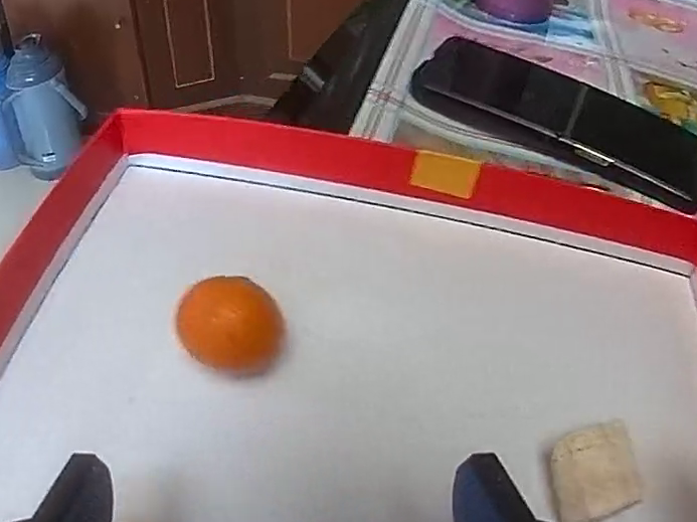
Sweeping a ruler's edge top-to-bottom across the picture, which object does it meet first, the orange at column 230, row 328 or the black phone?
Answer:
The black phone.
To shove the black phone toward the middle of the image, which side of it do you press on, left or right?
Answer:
Right.
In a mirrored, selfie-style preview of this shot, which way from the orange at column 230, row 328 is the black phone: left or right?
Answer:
Left.
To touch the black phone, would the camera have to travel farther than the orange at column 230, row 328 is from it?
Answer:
Yes.
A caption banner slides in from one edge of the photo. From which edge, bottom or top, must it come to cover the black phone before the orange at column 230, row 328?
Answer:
Top.
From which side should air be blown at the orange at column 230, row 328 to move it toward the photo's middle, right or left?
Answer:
Left.
